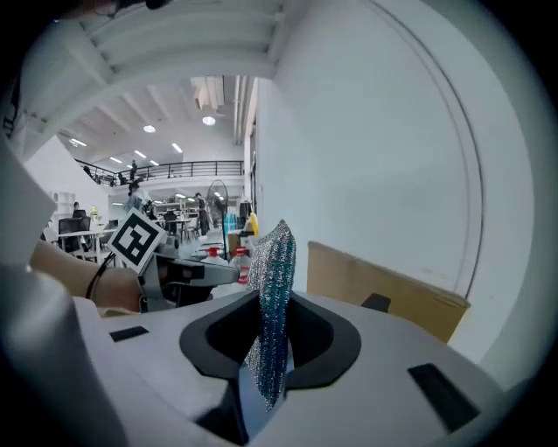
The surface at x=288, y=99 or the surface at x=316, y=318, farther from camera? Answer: The surface at x=288, y=99
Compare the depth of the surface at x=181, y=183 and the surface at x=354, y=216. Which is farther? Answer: The surface at x=181, y=183
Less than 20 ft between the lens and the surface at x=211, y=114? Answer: Yes
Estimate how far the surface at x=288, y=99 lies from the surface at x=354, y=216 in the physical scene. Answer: ~3.5 ft
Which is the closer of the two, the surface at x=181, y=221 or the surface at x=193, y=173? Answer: The surface at x=181, y=221
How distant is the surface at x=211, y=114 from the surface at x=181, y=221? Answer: ~13.0 ft
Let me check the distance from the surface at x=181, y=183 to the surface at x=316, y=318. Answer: ~21.5 ft
